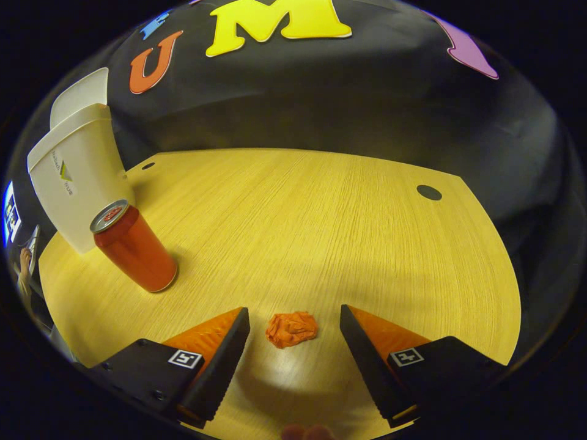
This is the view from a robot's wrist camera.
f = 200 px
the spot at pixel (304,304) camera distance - 0.170 m.
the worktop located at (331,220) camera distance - 0.261 m.
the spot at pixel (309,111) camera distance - 0.376 m.
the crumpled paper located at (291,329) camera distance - 0.137 m.
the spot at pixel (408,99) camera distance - 0.274 m.
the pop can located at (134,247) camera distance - 0.137 m.
